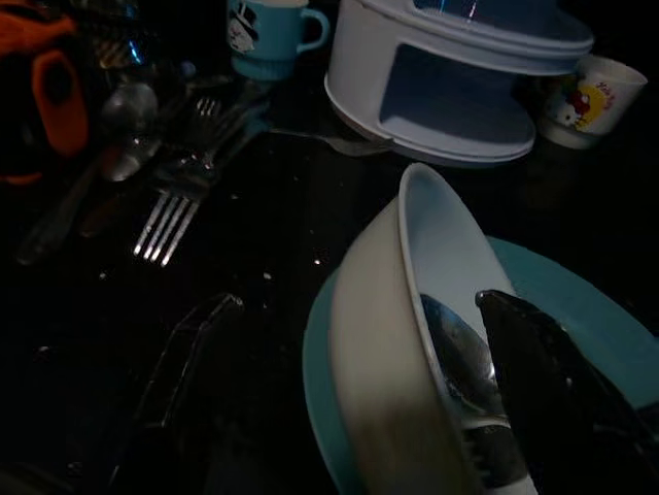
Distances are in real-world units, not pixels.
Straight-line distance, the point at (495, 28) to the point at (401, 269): 0.316 m.
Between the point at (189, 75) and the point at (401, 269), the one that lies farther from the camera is the point at (189, 75).
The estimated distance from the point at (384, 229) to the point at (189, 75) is 0.379 m.
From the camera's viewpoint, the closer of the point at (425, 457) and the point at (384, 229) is the point at (425, 457).
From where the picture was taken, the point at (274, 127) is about 0.395 m away.
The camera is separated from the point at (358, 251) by 0.131 m.
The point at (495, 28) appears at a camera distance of 0.337 m.
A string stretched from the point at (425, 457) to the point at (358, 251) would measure 0.062 m.
